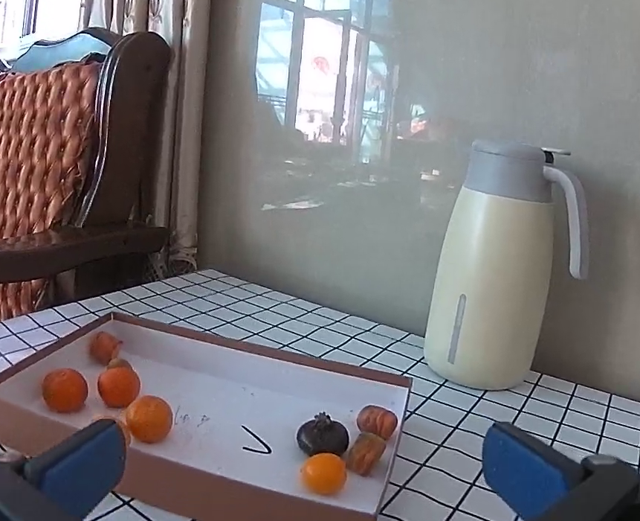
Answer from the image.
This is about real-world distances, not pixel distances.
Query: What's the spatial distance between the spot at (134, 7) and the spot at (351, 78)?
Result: around 18 inches
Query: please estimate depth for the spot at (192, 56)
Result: around 35 inches
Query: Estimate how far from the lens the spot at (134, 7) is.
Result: around 36 inches
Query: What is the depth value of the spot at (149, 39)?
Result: around 34 inches
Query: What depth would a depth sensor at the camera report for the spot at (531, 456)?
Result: around 4 inches
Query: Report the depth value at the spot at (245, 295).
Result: around 33 inches
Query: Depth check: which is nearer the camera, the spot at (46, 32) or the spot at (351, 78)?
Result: the spot at (351, 78)
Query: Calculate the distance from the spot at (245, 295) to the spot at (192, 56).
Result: around 17 inches
